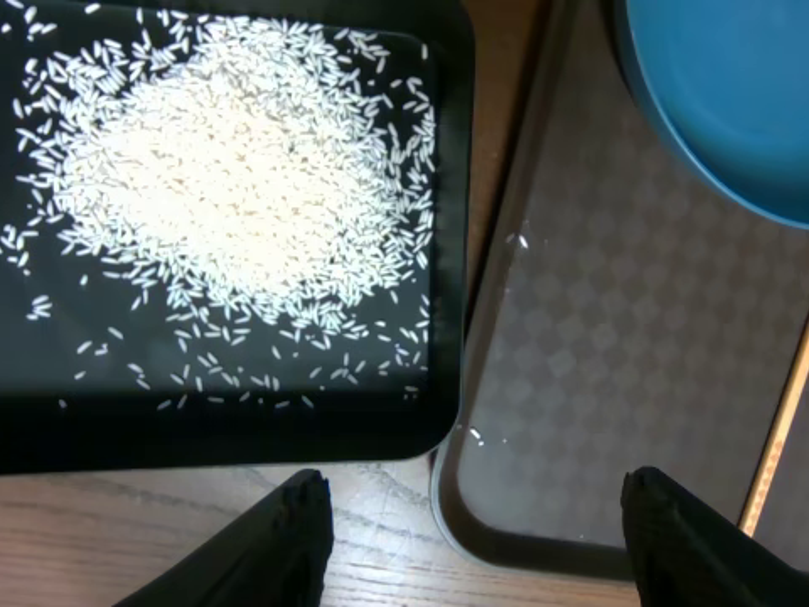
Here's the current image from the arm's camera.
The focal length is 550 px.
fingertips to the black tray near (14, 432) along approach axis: 10.7 cm.
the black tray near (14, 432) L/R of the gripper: Left.
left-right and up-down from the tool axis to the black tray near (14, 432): 19.0 cm to the left, then 7.4 cm down.
